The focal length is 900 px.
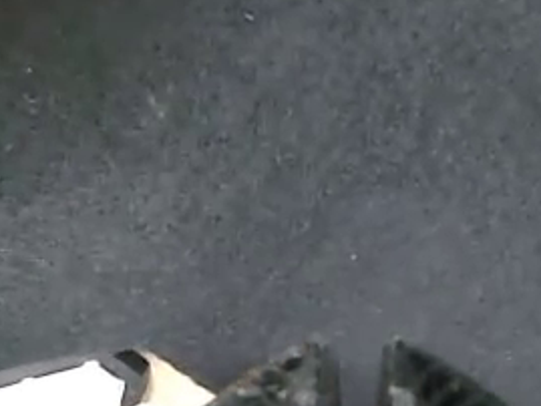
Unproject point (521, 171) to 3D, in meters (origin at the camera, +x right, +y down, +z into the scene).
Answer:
(0.052, -0.007, 0.185)

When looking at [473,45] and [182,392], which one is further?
[182,392]

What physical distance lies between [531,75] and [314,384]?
8.7 centimetres

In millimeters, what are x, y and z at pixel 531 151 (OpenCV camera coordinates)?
(54, -11, 183)

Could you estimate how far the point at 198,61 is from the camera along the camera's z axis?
186 millimetres

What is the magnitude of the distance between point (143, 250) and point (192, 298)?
0.048 feet

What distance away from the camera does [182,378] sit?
0.708 feet

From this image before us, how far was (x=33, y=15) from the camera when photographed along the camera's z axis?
0.188 meters

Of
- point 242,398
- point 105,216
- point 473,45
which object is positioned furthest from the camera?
point 105,216

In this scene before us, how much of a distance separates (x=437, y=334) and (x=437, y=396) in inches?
3.34

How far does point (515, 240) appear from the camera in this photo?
0.624 ft

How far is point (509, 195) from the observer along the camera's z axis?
0.187 m

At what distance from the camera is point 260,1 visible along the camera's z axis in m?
0.181

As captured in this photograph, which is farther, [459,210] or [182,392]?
[182,392]

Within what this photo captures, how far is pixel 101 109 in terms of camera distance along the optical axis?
0.192 metres

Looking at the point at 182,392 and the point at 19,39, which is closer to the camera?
the point at 19,39

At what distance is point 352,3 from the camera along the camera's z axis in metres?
0.178

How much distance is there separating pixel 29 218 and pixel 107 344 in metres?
0.033

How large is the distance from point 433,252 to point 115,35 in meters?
0.077

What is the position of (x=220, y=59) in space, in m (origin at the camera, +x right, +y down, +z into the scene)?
(-0.009, -0.028, 0.186)

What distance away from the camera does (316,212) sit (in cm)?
19.4

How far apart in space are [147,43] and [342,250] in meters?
0.057

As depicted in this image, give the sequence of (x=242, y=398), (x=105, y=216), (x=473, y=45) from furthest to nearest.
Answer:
(x=105, y=216), (x=473, y=45), (x=242, y=398)
